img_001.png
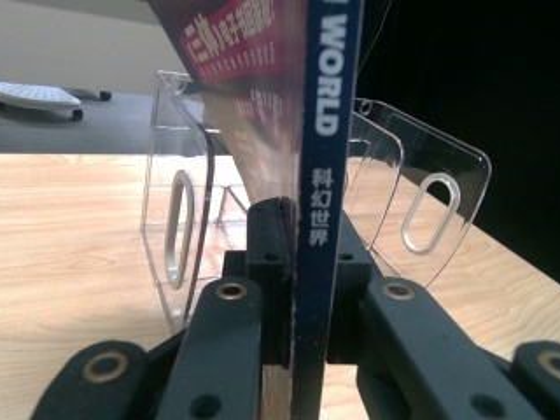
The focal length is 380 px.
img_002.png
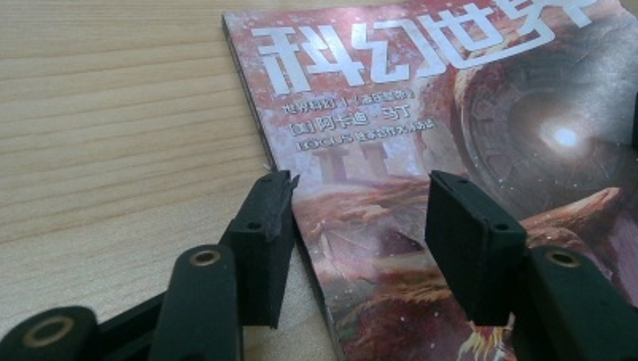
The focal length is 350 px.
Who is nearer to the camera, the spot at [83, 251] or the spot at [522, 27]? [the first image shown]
the spot at [83, 251]

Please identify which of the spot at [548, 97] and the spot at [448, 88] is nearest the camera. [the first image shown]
the spot at [548, 97]

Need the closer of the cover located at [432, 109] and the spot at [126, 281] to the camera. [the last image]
the spot at [126, 281]

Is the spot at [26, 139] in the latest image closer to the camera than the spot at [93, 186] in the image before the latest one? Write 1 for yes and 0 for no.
1

